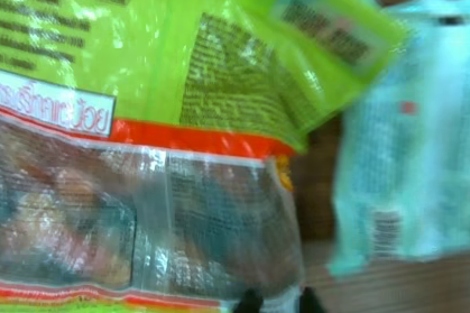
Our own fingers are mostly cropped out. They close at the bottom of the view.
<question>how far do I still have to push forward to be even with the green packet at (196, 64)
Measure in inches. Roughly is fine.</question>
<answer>Roughly 2 inches.</answer>
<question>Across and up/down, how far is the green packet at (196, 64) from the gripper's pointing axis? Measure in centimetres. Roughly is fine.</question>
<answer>3 centimetres left and 5 centimetres up.</answer>
